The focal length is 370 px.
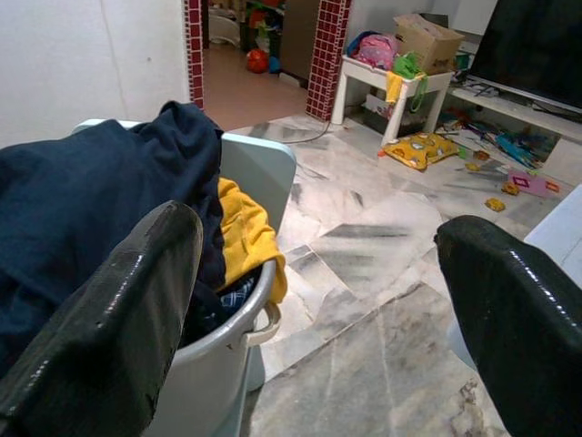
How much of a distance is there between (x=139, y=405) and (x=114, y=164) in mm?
363

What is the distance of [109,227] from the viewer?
0.328 meters

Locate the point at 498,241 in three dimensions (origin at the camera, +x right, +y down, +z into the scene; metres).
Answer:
(0.044, 0.006, 0.077)

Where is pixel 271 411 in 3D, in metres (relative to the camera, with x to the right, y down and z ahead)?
(-0.046, 0.477, 0.883)

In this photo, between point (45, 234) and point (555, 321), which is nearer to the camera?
point (555, 321)

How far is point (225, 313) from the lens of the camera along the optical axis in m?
0.417

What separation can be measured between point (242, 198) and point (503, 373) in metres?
0.473

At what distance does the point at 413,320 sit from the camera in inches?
44.97

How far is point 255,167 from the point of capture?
60.4 cm

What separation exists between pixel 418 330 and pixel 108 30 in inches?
56.72

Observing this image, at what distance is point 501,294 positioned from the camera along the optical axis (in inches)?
2.83

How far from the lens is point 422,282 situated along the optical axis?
1.271m

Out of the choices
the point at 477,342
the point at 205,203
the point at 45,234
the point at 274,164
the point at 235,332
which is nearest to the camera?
the point at 477,342

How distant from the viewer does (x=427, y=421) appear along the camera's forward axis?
2.965 ft

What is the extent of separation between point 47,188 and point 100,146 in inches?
3.72

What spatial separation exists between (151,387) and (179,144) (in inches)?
16.92

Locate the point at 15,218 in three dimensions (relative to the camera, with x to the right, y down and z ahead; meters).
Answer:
(-0.235, 0.002, 0.310)

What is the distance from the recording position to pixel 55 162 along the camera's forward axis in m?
0.356

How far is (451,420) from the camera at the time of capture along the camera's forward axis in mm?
912

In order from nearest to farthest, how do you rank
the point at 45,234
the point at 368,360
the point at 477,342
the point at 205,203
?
the point at 477,342 → the point at 45,234 → the point at 205,203 → the point at 368,360

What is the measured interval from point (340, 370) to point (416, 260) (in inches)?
21.91

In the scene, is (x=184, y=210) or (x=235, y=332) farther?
(x=235, y=332)
